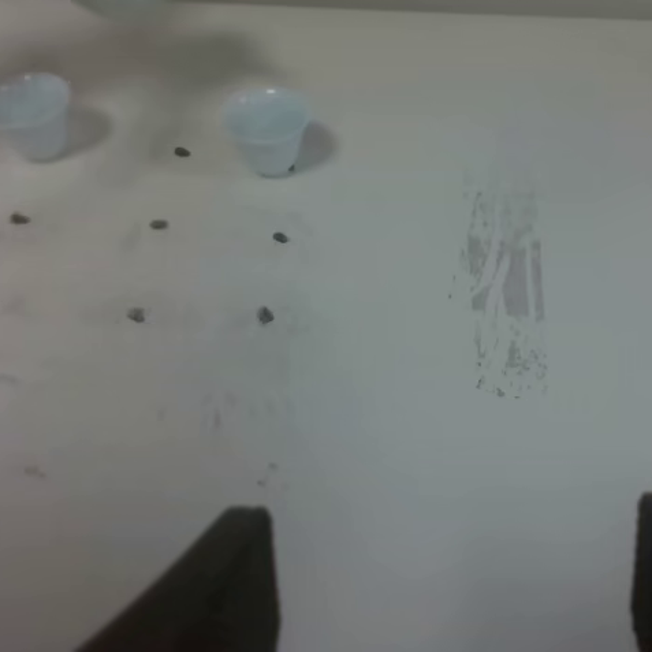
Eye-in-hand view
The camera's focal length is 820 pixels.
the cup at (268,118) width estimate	0.049 m.
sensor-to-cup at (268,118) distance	0.548 m.
